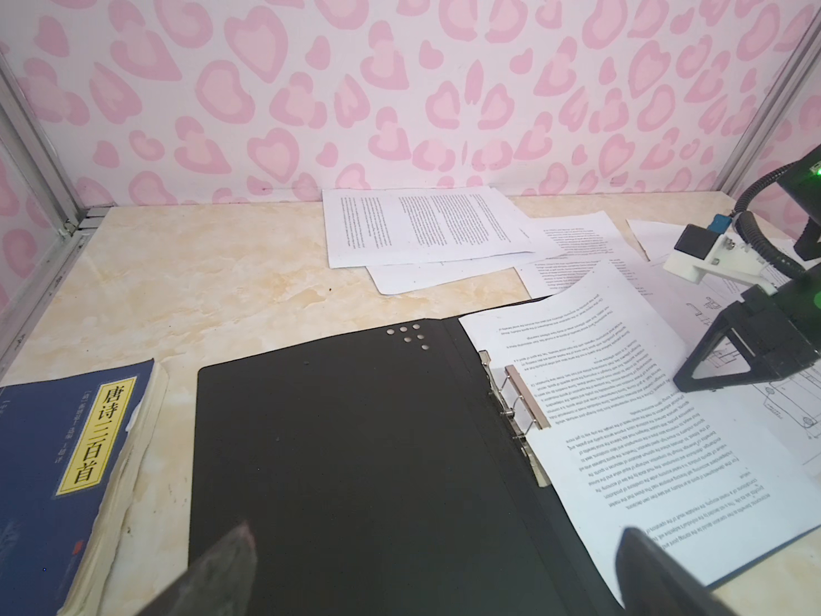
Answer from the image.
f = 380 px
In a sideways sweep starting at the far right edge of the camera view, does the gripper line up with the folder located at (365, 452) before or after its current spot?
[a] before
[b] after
b
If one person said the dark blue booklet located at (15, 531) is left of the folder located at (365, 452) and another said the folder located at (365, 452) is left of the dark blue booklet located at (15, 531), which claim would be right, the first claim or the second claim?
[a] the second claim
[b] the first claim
b
